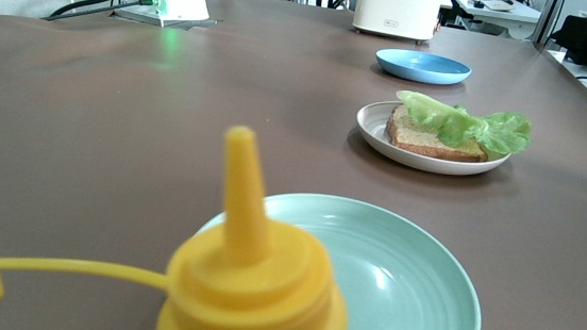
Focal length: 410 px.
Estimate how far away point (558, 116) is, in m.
0.729
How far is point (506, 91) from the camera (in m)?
0.836
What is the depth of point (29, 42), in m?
0.732
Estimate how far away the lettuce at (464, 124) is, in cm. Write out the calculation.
Physical size ≈ 14.5 cm
Endpoints: (410, 114), (530, 138)
Size in the image = √((530 - 410)² + (138 - 114)²) = 122 px
Depth = focal length · physical size / size in the image = 410 · 14.5 / 122 = 48.7 cm
